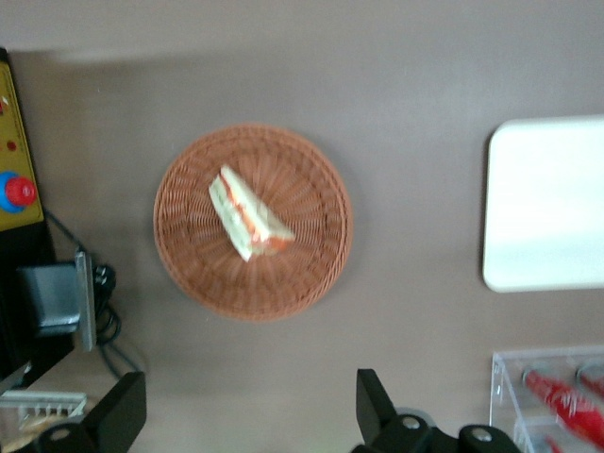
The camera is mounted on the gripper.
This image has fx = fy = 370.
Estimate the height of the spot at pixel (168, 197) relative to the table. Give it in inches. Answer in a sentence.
Its height is 1.7 inches.
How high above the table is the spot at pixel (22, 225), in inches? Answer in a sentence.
Its height is 2.4 inches.
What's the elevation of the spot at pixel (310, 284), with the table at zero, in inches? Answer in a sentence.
It's 1.4 inches up.
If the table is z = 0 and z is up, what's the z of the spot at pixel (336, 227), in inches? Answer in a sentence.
Its height is 1.3 inches.
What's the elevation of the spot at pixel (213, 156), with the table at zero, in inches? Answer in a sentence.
Its height is 1.0 inches.
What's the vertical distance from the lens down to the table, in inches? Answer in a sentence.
The camera is at 22.8 inches.
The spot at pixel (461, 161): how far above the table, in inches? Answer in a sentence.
It's 0.0 inches up.
